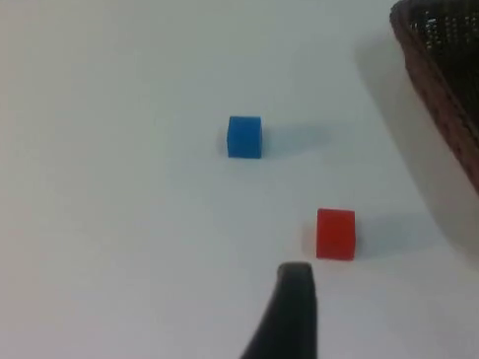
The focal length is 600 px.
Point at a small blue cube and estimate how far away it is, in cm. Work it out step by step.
Position in the image: (245, 128)
Opposite edges: (244, 116), (244, 157)
Size in the image = 157 − 116 = 41 px
Actual size ≈ 3.7 cm
Distance from the camera = focal length × actual size / size in the image = 600 × 3.7 / 41 = 54.1 cm
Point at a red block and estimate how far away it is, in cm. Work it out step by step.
Position in the image: (335, 224)
Opposite edges: (336, 210), (336, 258)
Size in the image = 258 − 210 = 48 px
Actual size ≈ 3.7 cm
Distance from the camera = focal length × actual size / size in the image = 600 × 3.7 / 48 = 46.2 cm
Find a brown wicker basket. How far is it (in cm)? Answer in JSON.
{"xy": [464, 39], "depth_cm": 63.5}
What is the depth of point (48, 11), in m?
0.716
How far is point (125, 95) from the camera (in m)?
0.611
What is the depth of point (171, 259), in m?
0.474
